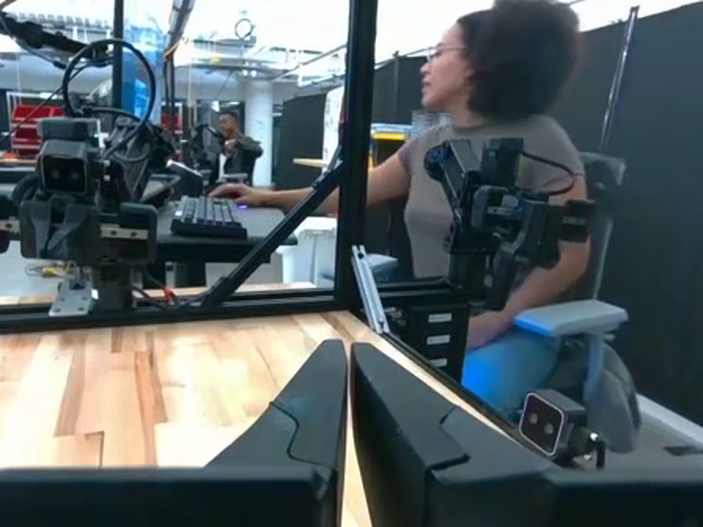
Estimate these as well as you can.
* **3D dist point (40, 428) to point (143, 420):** 0.10 m
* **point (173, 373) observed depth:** 0.60 m
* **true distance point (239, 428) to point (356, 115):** 0.51 m
